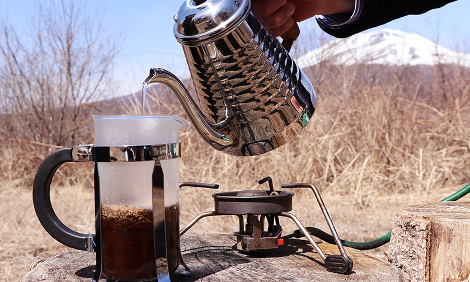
the stove leg at (330, 260) - width: 3.5 cm
spatial distance the dark coffee liquid at (172, 236) to the black plastic handle at (47, 205): 14.5 cm
the dark coffee liquid at (172, 236) camera range: 77.9 cm
the metal band around carafe long side: 11.6 cm
the black plastic handle at (47, 205) camera range: 78.7 cm
